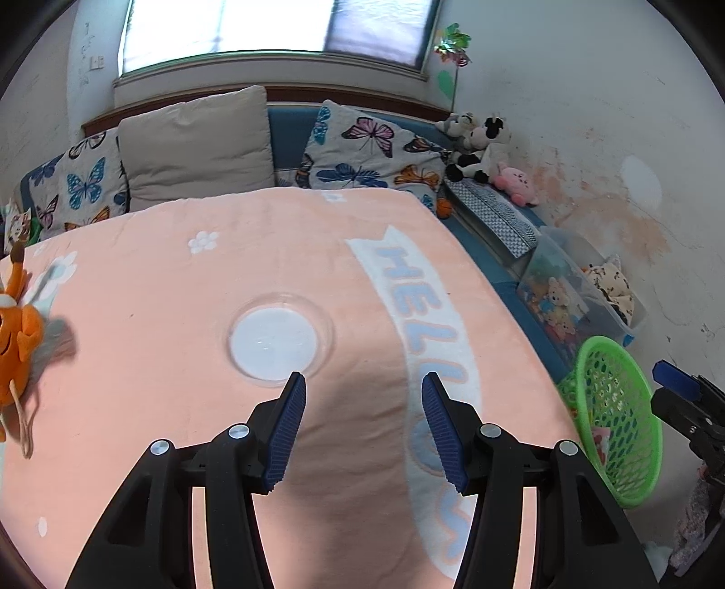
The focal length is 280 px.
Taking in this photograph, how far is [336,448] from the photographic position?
177 millimetres

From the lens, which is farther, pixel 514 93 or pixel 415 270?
pixel 514 93

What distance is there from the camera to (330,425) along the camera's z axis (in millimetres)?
188

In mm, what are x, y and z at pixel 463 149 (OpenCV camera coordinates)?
(478, -743, 1089)

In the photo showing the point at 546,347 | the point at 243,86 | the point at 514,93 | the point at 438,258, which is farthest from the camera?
the point at 243,86

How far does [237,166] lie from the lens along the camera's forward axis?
31.91 inches

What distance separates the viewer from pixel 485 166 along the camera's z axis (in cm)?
98.9

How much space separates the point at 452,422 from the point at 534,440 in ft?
0.623

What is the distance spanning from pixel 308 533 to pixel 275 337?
0.518ft

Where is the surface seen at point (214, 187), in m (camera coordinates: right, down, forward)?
(-0.514, -0.423, 0.812)

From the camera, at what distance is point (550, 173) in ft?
2.813

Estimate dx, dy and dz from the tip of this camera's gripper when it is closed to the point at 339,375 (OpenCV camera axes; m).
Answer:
(-0.018, 0.019, 0.087)

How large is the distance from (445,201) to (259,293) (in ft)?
3.489

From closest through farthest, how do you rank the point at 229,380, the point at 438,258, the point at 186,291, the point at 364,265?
the point at 229,380 → the point at 186,291 → the point at 364,265 → the point at 438,258

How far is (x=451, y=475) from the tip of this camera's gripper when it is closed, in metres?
0.067

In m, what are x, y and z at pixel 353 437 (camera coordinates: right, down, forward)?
(-0.006, 0.092, 0.185)

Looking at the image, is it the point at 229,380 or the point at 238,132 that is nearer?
the point at 229,380

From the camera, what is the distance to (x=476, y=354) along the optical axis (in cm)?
25.6

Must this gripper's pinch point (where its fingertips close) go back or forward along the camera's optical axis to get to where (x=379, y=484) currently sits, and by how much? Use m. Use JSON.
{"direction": "forward", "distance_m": 0.033}

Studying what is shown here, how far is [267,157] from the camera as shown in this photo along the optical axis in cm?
86.6

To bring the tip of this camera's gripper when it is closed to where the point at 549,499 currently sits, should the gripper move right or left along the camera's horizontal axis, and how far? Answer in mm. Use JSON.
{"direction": "right", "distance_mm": 51}

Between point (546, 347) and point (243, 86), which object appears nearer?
point (546, 347)

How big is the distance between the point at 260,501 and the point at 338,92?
4.913 feet

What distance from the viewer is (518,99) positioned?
0.855 m

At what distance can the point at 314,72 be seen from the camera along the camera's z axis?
1219 mm

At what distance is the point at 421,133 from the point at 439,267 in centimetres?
103.6

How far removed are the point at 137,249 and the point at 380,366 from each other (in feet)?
1.072
